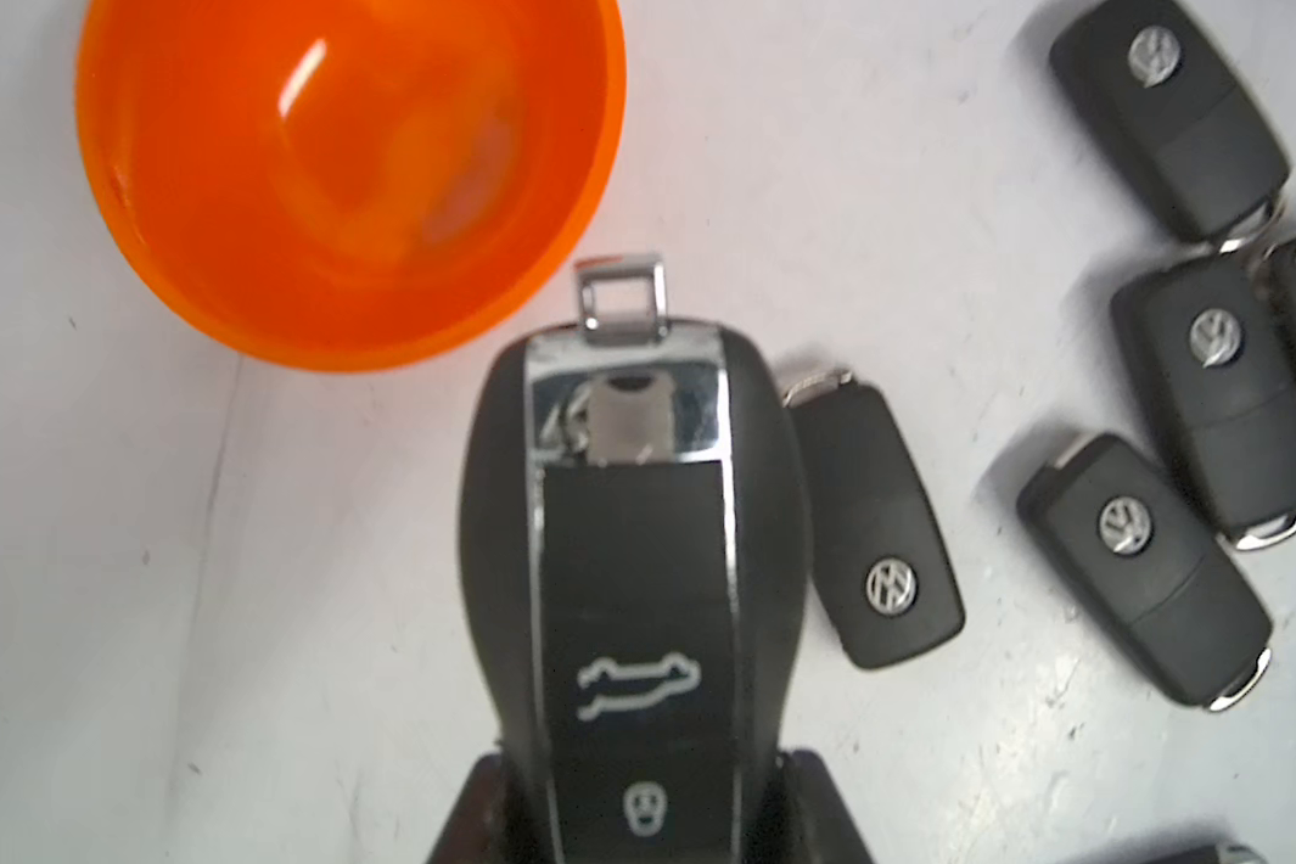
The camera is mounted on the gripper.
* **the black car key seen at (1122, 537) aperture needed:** 3.3 centimeters.
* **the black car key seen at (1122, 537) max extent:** 7.0 centimeters.
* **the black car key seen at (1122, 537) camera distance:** 19.7 centimeters.
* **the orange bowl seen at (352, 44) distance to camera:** 20.8 centimeters.
